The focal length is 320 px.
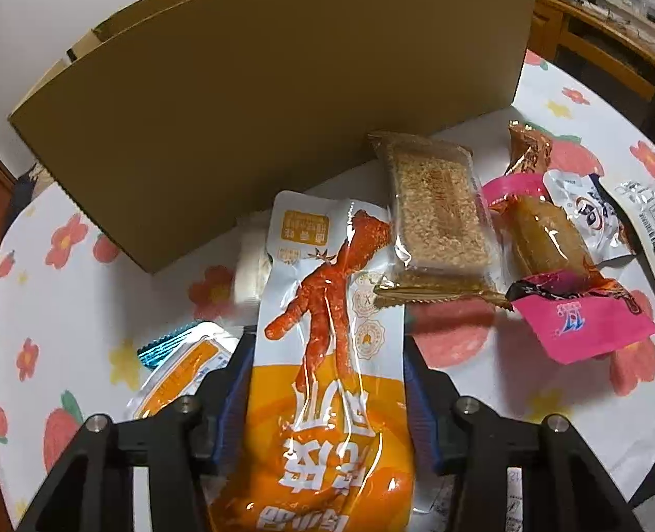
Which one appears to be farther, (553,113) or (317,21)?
(553,113)

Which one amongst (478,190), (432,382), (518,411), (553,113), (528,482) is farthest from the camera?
(553,113)

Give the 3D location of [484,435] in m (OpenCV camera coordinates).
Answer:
(0.037, 0.041, 0.062)

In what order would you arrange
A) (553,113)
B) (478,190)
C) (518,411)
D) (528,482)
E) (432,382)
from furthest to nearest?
(553,113), (478,190), (518,411), (432,382), (528,482)

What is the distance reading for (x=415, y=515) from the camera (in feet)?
0.301

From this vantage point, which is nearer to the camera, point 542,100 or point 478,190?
point 478,190

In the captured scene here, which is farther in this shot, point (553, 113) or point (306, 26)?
point (553, 113)

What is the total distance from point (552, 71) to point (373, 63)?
30.3cm

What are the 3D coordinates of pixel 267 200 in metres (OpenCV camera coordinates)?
(-0.033, -0.036, 0.171)

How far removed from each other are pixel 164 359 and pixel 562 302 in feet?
0.540

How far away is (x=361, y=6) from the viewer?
0.100m

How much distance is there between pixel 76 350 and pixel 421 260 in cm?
20.3

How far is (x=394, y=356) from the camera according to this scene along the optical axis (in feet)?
0.348

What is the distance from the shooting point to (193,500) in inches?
1.77

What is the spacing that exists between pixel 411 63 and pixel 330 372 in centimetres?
15.3

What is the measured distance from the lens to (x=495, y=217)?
14.2 cm

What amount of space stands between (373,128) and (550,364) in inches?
6.08

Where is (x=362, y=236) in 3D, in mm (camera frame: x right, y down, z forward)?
(15, -13, 137)

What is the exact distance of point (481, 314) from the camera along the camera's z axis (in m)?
0.133

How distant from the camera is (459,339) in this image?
0.424 feet

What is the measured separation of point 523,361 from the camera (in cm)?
11.9

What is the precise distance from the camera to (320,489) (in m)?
0.078

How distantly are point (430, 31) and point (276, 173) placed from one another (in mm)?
113
